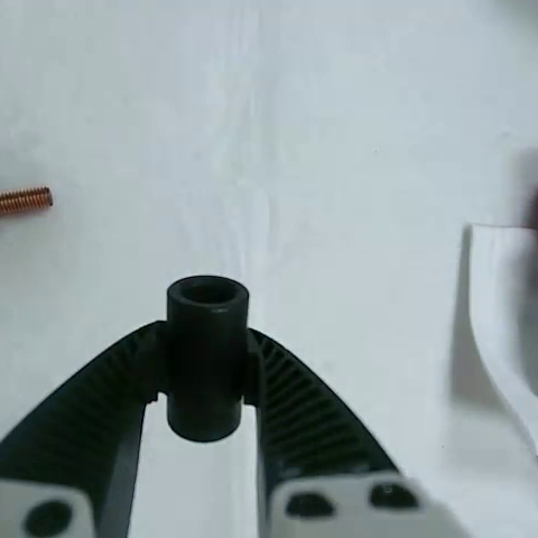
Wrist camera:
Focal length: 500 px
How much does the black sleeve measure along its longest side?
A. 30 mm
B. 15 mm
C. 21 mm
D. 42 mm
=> D. 42 mm
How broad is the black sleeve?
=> 19 mm
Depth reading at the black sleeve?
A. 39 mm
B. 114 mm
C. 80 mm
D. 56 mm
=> B. 114 mm
